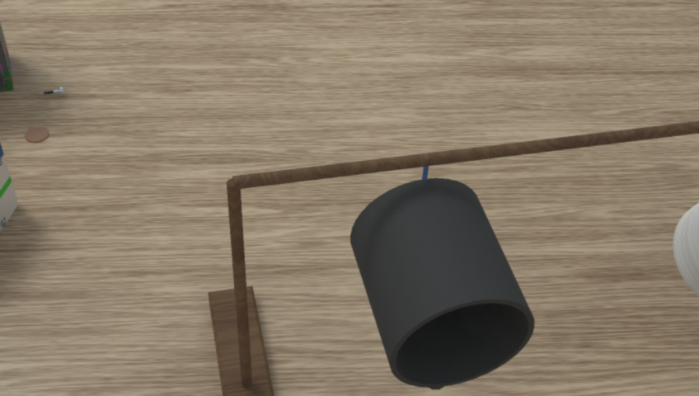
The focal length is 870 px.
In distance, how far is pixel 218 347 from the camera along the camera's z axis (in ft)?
1.777

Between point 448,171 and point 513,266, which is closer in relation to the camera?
point 513,266

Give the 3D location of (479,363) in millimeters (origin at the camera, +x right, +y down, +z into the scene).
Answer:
(67, 85, 446)

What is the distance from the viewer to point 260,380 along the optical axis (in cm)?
52.4

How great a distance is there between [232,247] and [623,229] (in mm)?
341

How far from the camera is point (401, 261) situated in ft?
1.363

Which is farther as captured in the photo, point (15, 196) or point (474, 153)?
point (15, 196)

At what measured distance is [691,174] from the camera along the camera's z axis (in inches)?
27.75

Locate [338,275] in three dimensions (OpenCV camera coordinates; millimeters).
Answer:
(-8, 55, 607)

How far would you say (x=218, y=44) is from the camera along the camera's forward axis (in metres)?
0.821

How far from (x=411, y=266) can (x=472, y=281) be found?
0.030 meters

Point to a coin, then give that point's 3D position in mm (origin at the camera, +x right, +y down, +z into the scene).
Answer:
(36, 134), at (-255, -51, 707)

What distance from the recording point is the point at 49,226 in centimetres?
63.2

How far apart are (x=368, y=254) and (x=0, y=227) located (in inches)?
12.69

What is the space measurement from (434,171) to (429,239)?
0.934ft

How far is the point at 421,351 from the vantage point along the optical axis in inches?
17.79

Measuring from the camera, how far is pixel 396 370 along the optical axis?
0.420m
